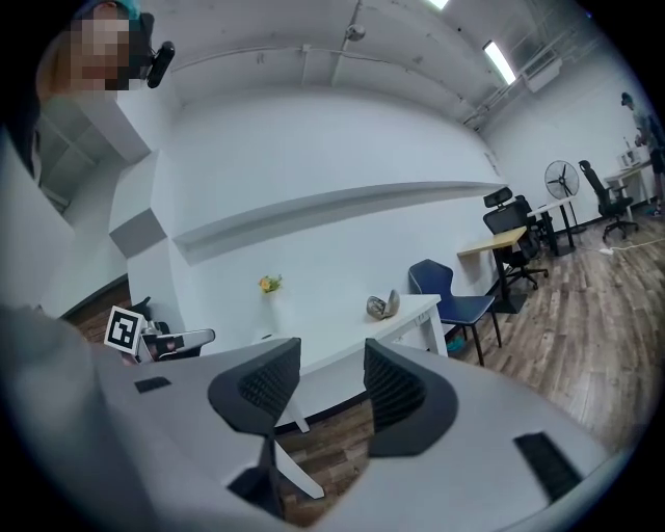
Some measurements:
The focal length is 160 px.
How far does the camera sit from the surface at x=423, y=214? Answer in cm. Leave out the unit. 141.4
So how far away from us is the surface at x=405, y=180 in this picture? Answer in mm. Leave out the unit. 1205
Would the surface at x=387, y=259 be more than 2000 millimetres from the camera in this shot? no
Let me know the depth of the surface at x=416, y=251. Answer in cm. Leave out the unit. 130.0
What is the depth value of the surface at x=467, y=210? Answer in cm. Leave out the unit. 167.8
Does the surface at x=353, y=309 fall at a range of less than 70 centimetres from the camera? no
